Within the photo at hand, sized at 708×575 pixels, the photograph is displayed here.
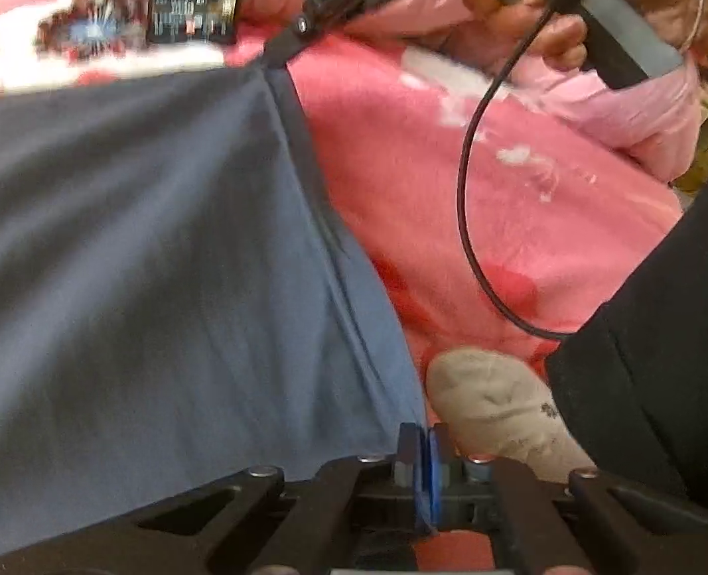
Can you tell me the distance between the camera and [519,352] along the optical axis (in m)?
0.290

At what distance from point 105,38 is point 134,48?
31mm

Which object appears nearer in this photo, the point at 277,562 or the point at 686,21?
the point at 277,562

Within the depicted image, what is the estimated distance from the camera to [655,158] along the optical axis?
55.1 centimetres

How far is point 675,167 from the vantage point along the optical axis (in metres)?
0.563

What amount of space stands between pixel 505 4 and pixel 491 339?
0.192 metres

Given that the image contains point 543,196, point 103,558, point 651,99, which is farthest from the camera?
point 651,99

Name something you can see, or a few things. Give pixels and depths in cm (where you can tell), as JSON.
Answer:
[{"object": "red flowered blanket", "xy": [484, 211], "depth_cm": 35.4}, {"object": "dark navy garment", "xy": [107, 262]}]

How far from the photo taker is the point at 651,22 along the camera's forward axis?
0.176 metres

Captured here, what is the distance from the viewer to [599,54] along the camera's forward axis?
188 millimetres

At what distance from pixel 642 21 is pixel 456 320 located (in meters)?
0.196

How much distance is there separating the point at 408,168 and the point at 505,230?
0.085 meters

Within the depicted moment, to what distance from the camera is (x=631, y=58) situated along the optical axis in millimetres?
176

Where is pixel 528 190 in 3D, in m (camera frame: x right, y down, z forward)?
(0.147, -0.084, 0.395)

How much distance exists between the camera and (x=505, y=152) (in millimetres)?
415

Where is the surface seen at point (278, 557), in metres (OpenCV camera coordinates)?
(-0.013, 0.040, 0.066)

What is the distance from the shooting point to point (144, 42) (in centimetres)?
36.5

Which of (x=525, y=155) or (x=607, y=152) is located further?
(x=607, y=152)
